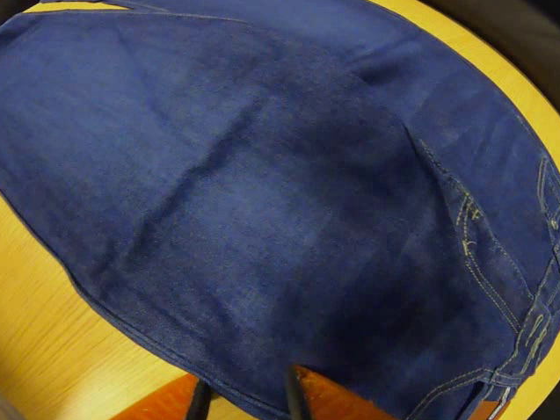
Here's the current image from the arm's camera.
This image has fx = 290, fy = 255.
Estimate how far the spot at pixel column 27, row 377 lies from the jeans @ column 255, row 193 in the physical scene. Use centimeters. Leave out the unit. 20.4
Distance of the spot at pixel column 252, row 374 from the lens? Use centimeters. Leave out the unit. 10.8
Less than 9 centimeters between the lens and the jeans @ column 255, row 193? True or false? false
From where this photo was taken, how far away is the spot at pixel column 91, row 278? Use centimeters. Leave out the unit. 10.9
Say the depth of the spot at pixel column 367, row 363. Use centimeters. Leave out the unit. 11.5
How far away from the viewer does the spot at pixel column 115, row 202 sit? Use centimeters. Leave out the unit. 12.0
